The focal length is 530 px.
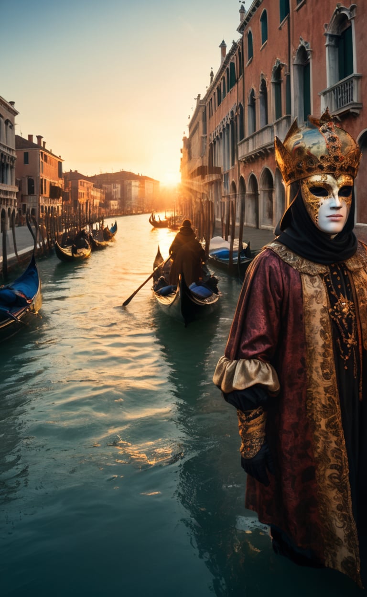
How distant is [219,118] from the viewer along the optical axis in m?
24.8

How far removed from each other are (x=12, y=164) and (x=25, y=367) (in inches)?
953

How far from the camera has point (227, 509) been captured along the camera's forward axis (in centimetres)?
253

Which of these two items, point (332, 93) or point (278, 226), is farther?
point (332, 93)

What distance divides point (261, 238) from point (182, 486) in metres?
11.9

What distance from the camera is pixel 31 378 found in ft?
17.1

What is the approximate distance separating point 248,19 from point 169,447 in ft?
54.5

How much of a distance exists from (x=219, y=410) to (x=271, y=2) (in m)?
13.5

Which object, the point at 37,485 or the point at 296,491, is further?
the point at 37,485

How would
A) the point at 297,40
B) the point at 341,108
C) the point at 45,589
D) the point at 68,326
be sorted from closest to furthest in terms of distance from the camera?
the point at 45,589
the point at 68,326
the point at 341,108
the point at 297,40

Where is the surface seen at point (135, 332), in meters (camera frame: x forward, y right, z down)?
(7.16, -0.64, 0.46)

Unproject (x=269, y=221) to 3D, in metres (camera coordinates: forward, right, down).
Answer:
(16.34, 2.66, -2.38)

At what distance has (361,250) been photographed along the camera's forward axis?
170 cm

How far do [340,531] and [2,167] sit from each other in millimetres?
26953

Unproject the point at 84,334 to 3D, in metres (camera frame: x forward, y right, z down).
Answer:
(7.01, -1.31, 0.48)

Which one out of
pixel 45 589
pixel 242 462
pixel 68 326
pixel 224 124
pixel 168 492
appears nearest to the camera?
pixel 242 462

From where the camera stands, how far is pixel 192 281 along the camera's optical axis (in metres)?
7.55

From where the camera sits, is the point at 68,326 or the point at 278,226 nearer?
the point at 278,226

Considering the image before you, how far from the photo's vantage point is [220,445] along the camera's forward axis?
3.38 metres

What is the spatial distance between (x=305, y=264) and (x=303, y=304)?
0.39ft

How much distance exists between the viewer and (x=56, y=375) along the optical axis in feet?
17.4

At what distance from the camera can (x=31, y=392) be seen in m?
4.79

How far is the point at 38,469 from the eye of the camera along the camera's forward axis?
318cm
